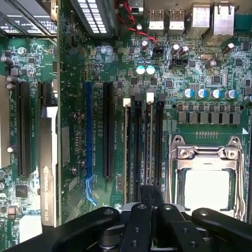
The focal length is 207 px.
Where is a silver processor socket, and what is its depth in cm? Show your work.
Position in the image: (206, 180)
Endpoints: (166, 176), (242, 178)
Size in the image = sqrt((242 - 166)^2 + (178 - 176)^2) = 76 px
Physical size ≈ 7.5 cm
Depth = focal length * physical size / size in the image = 207 * 7.5 / 76 = 20.4 cm
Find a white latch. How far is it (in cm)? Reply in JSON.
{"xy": [149, 97], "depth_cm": 18.1}
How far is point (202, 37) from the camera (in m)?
0.190
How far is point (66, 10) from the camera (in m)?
0.135
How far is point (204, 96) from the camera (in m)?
0.195
